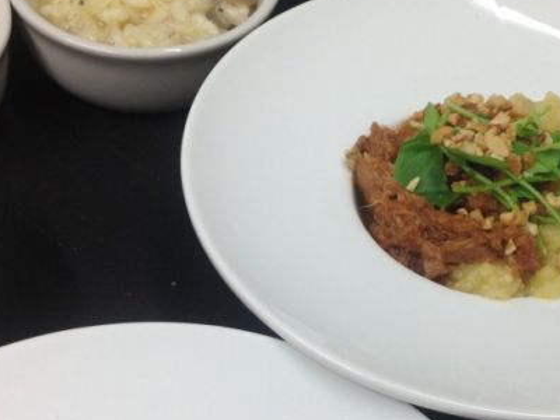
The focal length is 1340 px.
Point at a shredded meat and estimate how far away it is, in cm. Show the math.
Pixel: (426, 221)
Edges: (349, 160), (527, 279)
Apparent size = √((527 - 349)² + (279 - 160)²) = 214 px
Real size ≈ 8.7 cm
Depth = focal length × real size / apparent size = 1340 × 8.7 / 214 = 54.5 cm
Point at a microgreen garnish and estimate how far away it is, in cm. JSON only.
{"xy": [504, 175], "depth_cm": 56.0}
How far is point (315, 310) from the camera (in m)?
0.49
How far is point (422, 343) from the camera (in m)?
0.49
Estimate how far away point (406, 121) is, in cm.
59.0
